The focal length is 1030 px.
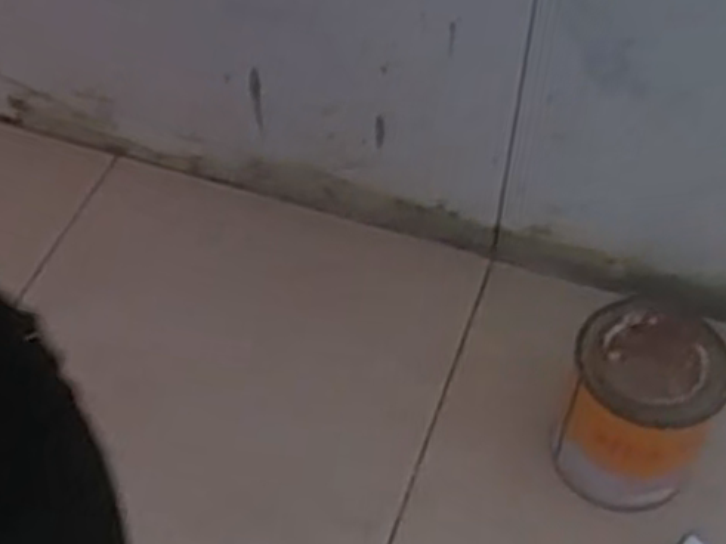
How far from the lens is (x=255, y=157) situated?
0.703 metres

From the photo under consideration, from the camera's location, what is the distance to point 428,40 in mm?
571

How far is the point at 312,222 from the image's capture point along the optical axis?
2.373 feet

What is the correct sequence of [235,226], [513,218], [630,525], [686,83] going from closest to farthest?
[686,83]
[630,525]
[513,218]
[235,226]

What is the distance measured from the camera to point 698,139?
55.4cm

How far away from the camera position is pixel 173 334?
66.8 centimetres

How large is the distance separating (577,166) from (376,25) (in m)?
0.141

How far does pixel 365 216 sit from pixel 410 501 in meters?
0.203

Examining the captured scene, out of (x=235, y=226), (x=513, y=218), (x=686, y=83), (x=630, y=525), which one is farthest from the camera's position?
(x=235, y=226)

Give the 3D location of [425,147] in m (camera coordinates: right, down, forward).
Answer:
(0.038, -0.076, 0.636)

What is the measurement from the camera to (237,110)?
2.203 feet

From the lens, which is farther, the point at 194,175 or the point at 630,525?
the point at 194,175

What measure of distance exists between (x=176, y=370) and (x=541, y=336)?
230 millimetres

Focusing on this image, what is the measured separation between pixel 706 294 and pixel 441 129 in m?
0.195

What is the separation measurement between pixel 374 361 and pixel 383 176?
0.120 metres

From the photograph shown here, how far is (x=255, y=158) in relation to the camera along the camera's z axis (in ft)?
2.310

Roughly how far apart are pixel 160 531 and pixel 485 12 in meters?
0.338

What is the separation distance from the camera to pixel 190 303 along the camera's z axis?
0.698 m

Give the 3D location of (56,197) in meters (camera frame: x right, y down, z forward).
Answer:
(-0.241, -0.059, 0.805)

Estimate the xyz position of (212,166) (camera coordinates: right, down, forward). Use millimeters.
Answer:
(-106, -74, 724)

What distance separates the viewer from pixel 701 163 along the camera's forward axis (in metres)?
0.569

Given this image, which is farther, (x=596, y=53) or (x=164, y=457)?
(x=164, y=457)

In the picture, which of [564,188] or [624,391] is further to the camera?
[564,188]
